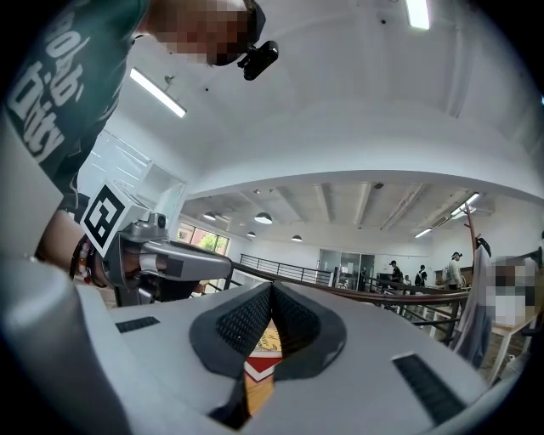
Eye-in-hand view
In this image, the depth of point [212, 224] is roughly 5.50 m.
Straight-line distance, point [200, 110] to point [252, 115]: 1.11 m.
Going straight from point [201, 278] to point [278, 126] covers 2.67 m.
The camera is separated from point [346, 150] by 1.30 m.
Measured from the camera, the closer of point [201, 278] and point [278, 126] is point [201, 278].
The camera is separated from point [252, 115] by 2.22 m.
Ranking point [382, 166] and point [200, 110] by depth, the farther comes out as point [200, 110].
